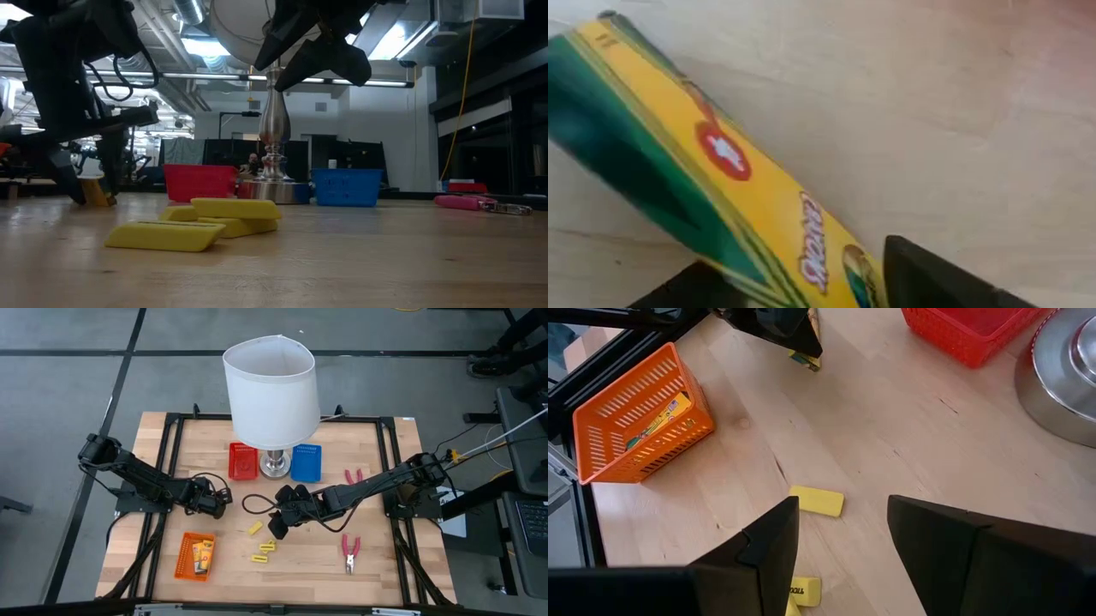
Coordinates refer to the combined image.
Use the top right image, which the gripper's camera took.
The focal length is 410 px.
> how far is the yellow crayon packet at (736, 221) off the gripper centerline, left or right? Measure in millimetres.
17 to the left
